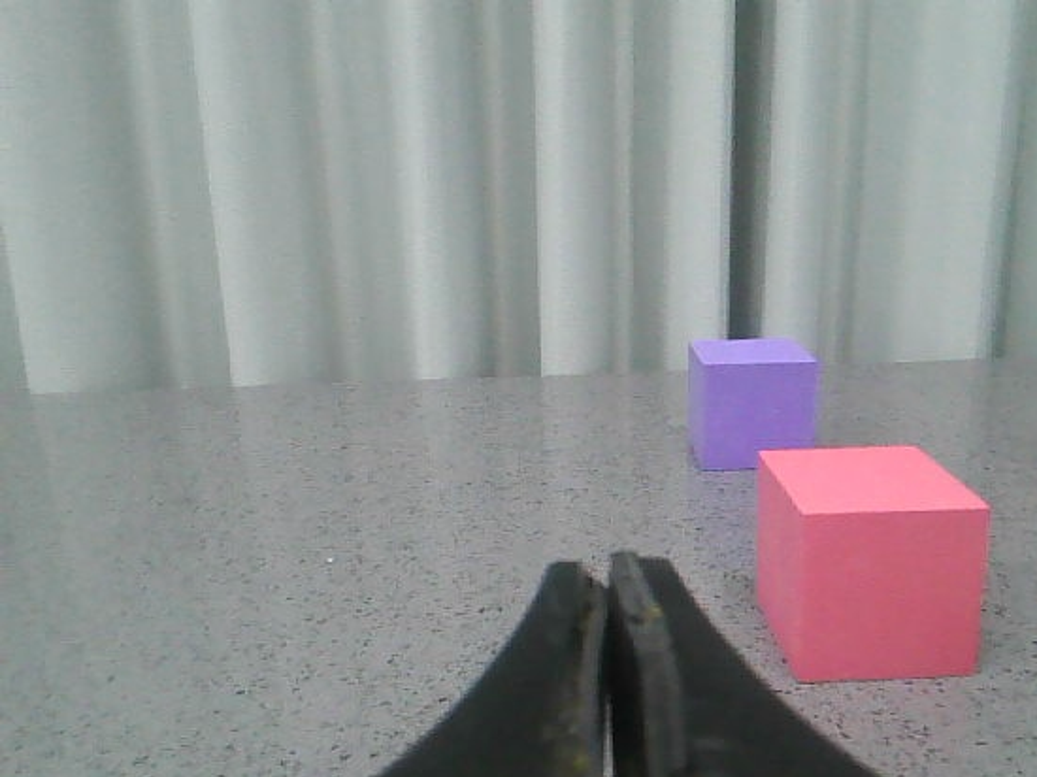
<question>If you stood beside the camera facing the same way as the lens, which side is the red-pink block located at column 873, row 538 on, left or right?</question>
<answer>right</answer>
<question>Moving the red-pink block located at column 873, row 538 and the purple cube located at column 751, row 387 only sideways so that one eclipses the other as seen from the camera, which gets eclipsed, the purple cube located at column 751, row 387 or the red-pink block located at column 873, row 538?</question>
<answer>the purple cube</answer>
